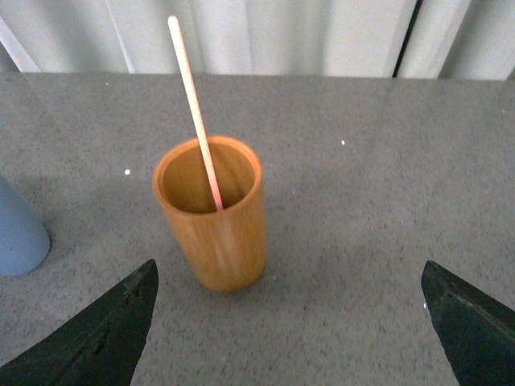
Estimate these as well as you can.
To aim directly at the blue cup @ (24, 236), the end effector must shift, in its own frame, down.
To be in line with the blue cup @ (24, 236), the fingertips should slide 23.0 cm to the left.
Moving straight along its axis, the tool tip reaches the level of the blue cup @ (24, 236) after 16.5 cm.
